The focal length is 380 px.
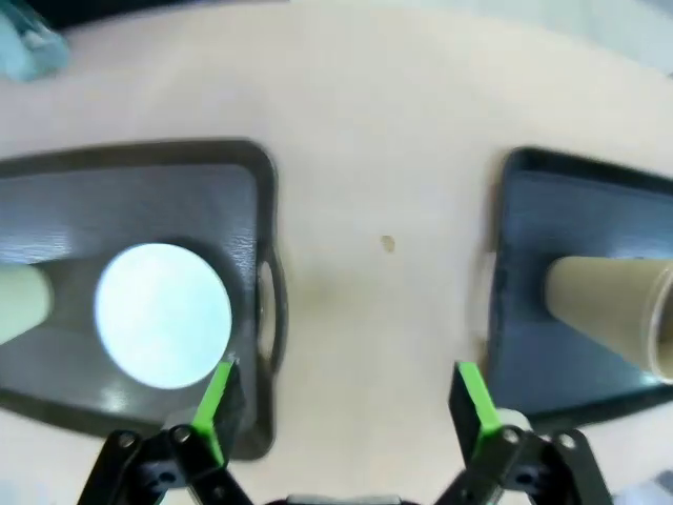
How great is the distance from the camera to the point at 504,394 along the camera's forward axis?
13.91 inches

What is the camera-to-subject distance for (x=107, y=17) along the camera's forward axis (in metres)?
0.300

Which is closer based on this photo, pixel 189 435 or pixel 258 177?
pixel 189 435

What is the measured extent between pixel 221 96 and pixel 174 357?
0.763ft

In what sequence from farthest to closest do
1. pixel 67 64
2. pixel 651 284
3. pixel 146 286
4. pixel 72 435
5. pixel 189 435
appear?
pixel 72 435, pixel 67 64, pixel 146 286, pixel 651 284, pixel 189 435

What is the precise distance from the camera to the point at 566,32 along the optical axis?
325mm

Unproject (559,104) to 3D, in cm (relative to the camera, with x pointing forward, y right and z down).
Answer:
(33.3, 23.0, -16.4)

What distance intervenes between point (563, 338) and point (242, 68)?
0.419 m

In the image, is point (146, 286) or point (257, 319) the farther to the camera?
point (257, 319)

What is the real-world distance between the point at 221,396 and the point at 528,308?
1.055 ft

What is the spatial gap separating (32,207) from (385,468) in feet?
1.531

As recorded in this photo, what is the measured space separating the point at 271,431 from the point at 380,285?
16.8cm

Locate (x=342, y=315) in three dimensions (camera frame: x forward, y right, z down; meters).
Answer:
(0.340, 0.001, 0.048)

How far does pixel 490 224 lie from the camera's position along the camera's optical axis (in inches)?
13.38

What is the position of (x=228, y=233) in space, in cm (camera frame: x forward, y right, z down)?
(32.4, -9.9, -2.4)

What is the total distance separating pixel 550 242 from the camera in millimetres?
342

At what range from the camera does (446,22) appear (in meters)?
0.320

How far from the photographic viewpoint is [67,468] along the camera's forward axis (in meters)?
0.340

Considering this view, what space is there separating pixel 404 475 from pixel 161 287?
11.99 inches

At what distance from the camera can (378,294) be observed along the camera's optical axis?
340mm

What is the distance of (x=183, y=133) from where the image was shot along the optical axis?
318 millimetres

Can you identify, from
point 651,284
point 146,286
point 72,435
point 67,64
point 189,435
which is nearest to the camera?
point 189,435

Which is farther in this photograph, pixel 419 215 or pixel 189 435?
pixel 419 215
